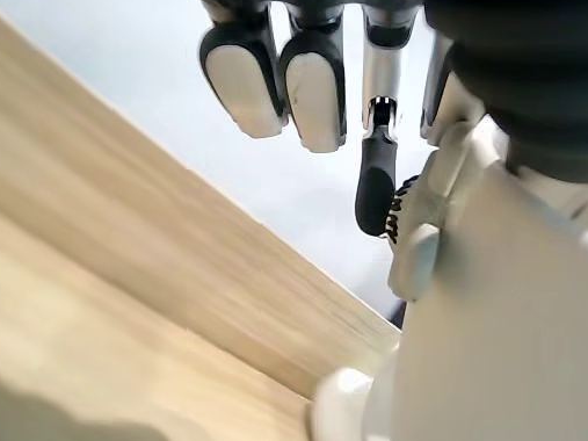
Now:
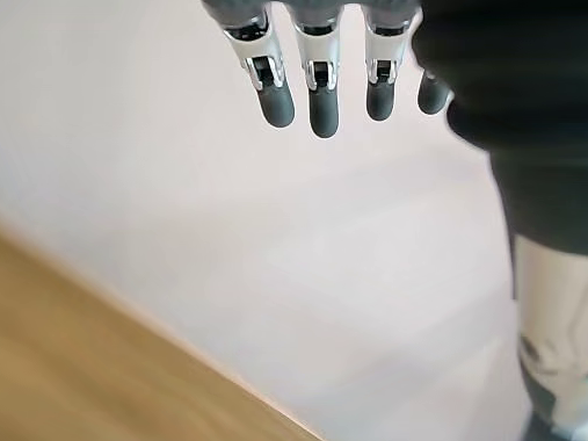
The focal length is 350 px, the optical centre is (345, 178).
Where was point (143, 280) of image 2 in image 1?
[124, 70]
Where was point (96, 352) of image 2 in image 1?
[86, 102]
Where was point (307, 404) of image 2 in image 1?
[255, 195]
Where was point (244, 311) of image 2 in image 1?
[210, 116]
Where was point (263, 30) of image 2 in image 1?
on the gripper
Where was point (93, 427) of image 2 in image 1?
[84, 152]
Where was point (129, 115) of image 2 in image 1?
out of view
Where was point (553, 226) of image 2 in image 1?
on the gripper
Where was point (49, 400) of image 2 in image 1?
[50, 126]
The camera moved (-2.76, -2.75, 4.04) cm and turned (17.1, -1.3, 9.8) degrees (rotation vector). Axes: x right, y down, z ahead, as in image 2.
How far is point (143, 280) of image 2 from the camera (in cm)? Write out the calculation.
Match in image 1: (124, 70)
Lens distortion: small
Without the rotation = (124, 70) rotated by (-17.1, 1.3, -9.8) degrees = (135, 214)
Disparity in y = 214 - 280 = -66 px
Pixels from centre = 214 - 178 = 36 px
Depth = (focal length · move down - pixels from centre · move ahead) / disparity = (350 · (-2.75) - 36 · 4.04) / (-66) = (-962.5 - 145.44) / (-66) = -1107.94 / (-66) = 16.8 cm
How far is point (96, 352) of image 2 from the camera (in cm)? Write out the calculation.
Match in image 1: (86, 102)
Lens distortion: small
Without the rotation = (86, 102) rotated by (-17.1, 1.3, -9.8) degrees = (98, 251)
Disparity in y = 251 - 352 = -101 px
Pixels from centre = 251 - 178 = 73 px
Depth = (focal length · move down - pixels from centre · move ahead) / disparity = (350 · (-2.75) - 73 · 4.04) / (-101) = (-962.5 - 294.92) / (-101) = -1257.42 / (-101) = 12.4 cm
